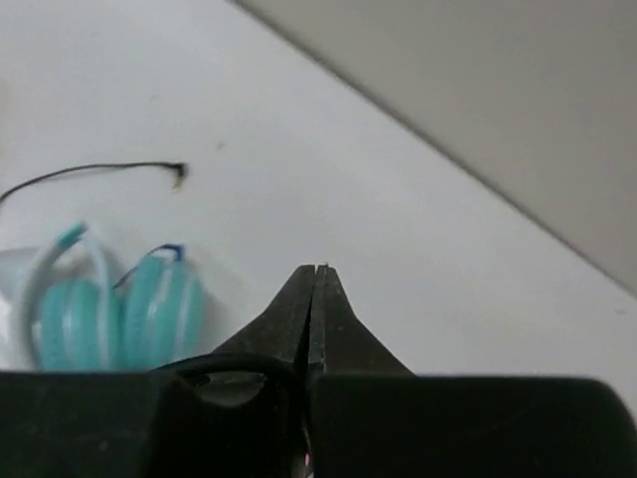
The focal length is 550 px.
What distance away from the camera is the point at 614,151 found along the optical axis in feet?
1.417

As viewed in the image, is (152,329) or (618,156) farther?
(618,156)

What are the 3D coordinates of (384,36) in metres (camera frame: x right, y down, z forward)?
(0.060, -0.186, 0.492)

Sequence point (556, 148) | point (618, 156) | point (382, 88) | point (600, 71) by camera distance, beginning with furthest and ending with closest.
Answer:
point (382, 88) → point (556, 148) → point (618, 156) → point (600, 71)

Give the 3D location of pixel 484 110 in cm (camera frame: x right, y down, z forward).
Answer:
(15.1, -11.7, 48.8)

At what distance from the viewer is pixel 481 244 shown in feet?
1.816

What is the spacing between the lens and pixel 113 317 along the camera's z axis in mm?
401

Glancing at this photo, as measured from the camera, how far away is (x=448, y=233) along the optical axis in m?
0.550

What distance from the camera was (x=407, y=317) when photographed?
0.515 metres

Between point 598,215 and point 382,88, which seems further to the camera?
point 382,88

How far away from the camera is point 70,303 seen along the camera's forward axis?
0.391 metres

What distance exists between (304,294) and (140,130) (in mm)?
449

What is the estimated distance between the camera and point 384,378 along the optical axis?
3.4 cm

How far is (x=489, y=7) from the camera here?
0.397 meters

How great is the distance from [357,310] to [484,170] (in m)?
0.198

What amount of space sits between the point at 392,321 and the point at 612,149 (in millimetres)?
240

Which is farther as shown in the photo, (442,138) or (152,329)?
(442,138)

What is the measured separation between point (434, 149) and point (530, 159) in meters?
0.107

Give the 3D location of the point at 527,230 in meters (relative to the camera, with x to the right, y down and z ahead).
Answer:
(0.220, -0.009, 0.569)

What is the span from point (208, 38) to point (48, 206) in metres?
0.234

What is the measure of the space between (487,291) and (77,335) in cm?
36.7

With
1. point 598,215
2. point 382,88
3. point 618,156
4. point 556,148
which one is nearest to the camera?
point 618,156

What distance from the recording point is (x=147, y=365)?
398 millimetres
